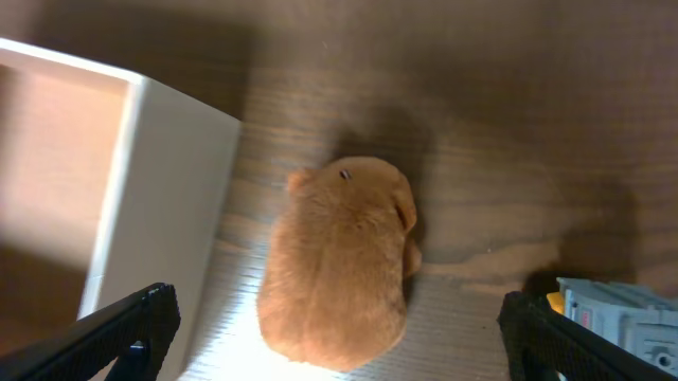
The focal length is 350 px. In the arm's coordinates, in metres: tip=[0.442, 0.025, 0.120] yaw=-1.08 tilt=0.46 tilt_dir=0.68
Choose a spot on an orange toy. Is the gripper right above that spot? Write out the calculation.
Orange toy: at (344, 254)
Going straight down, the gripper lands at: (348, 269)
Offset right in the picture ≈ -0.001 m
Offset up in the picture ≈ 0.006 m
Picture right, in the arm's axes = (cos(yaw), sin(yaw)) = (cos(-1.08), sin(-1.08)) = (0.471, -0.882)
Picture up, in the arm's axes = (-sin(yaw), cos(yaw)) = (0.882, 0.471)
Move = offset right · picture right + offset up · picture up = -0.001 · (0.471, -0.882) + 0.006 · (0.882, 0.471) = (0.005, 0.004) m
New position = tip + move = (0.442, 0.025) + (0.005, 0.004) = (0.447, 0.029) m
Distance to move = √(0.005² + 0.004²) = 0.006 m
Lined up (within 0.02 m)? 0.006 < 0.02, so yes
